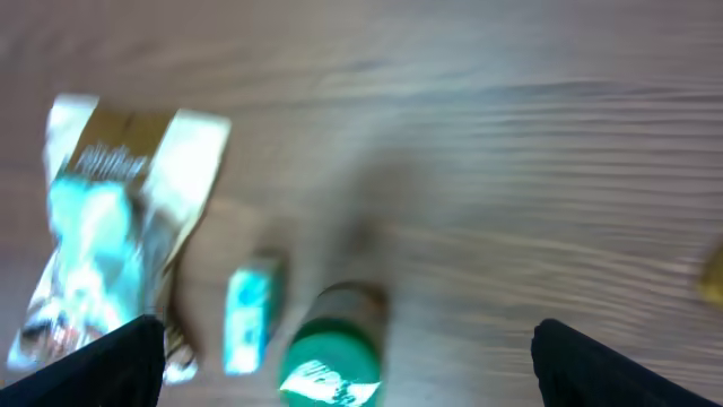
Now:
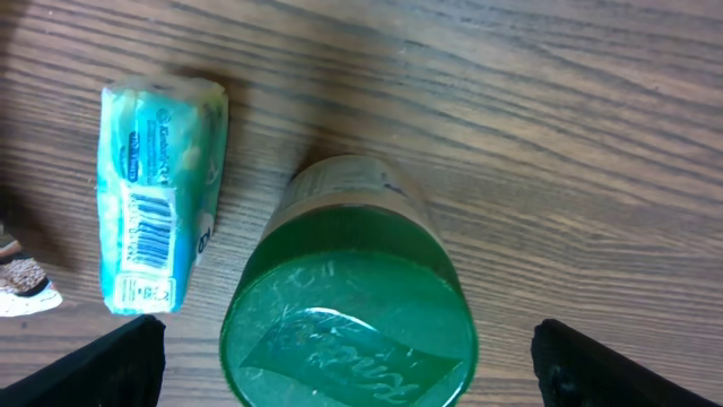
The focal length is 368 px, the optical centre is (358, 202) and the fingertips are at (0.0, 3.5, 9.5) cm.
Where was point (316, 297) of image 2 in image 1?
[315, 355]
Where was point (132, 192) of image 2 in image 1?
[243, 312]
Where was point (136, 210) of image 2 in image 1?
[243, 321]
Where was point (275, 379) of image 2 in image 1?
[296, 394]
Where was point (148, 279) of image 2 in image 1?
[244, 356]
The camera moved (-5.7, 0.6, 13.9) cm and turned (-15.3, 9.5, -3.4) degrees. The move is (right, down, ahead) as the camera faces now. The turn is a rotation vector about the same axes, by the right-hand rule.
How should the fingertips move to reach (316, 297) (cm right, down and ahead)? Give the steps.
Same point in image 1: (315, 355)
Lens distortion: small
Corrected for the turn = (315, 355) rotated by (15.3, -9.5, 3.4) degrees = (250, 248)
Shift in x = 250 − 316 = -66 px
Pixels from centre = 250 − 358 = -108 px
Depth = (focal length × move right − pixels from centre × move ahead) ÷ shift = (368 × (-5.7) − (-108) × 13.9) ÷ (-66) = (-2097.6 − (-1501.2)) ÷ (-66) = -596.4 ÷ (-66) = 9.0 cm
Right of the camera = (x − centre x) × depth ÷ focal length = (316 − 358) × 9.0 ÷ 368 = -1.0 cm
Down from the camera = (y − centre y) × depth ÷ focal length = (297 − 202) × 9.0 ÷ 368 = 2.3 cm
Offset = (right, down, depth) − fingertips = (-1.0, 2.3, 9.0) − (0.0, 3.5, 9.5) = (-1.0, -1.2, -0.5) cm
Would closing now pinch that exact spot? maybe
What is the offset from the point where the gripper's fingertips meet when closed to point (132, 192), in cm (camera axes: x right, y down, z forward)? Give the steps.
Same point in image 1: (243, 312)
Lens distortion: small
Corrected for the turn = (243, 312) rotated by (15.3, -9.5, 3.4) degrees = (174, 205)
Shift in x = 174 − 132 = 42 px
Pixels from centre = 174 − 358 = -184 px
Depth = (focal length × move right − pixels from centre × move ahead) ÷ shift = (368 × (-5.7) − (-184) × 13.9) ÷ 42 = (-2097.6 − (-2557.6)) ÷ 42 = 460 ÷ 42 = 11.0 cm
Right of the camera = (x − centre x) × depth ÷ focal length = (132 − 358) × 11.0 ÷ 368 = -6.8 cm
Down from the camera = (y − centre y) × depth ÷ focal length = (192 − 202) × 11.0 ÷ 368 = -0.3 cm
Offset = (right, down, depth) − fingertips = (-6.8, -0.3, 11.0) − (0.0, 3.5, 9.5) = (-6.8, -3.8, 1.5) cm
Would closing now pinch that exact spot? no
